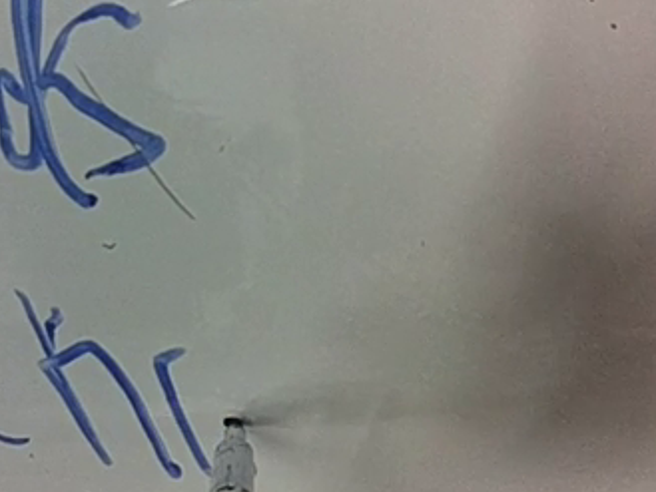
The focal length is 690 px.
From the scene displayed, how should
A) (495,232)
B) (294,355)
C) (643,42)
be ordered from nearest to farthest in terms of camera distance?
(643,42), (495,232), (294,355)

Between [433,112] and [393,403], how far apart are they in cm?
6.4

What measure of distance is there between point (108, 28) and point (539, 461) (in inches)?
4.95

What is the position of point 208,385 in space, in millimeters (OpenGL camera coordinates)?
(-26, -31, -148)

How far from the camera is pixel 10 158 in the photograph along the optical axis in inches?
4.94

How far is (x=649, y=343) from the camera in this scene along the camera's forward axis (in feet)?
0.412

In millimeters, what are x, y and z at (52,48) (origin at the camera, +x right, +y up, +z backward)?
(-49, 35, -112)

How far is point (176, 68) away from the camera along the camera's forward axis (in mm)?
111

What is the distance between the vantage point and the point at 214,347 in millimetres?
142

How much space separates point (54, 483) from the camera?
0.180m

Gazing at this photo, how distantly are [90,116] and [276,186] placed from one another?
0.036 meters

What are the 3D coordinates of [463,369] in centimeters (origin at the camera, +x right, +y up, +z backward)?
(2.7, -2.5, -13.5)

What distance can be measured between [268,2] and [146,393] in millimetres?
94

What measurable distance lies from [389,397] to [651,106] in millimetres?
77

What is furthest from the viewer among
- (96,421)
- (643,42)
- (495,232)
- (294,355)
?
(96,421)

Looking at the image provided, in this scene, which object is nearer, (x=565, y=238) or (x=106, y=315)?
(x=565, y=238)

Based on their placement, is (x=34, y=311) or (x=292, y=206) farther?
(x=34, y=311)

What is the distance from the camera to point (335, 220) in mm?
122

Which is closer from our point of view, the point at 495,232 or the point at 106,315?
the point at 495,232

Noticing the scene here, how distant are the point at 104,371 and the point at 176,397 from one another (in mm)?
18

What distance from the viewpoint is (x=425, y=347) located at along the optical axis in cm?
13.3

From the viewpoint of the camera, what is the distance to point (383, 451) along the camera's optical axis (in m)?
0.150

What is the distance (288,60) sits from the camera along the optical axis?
10.8 centimetres
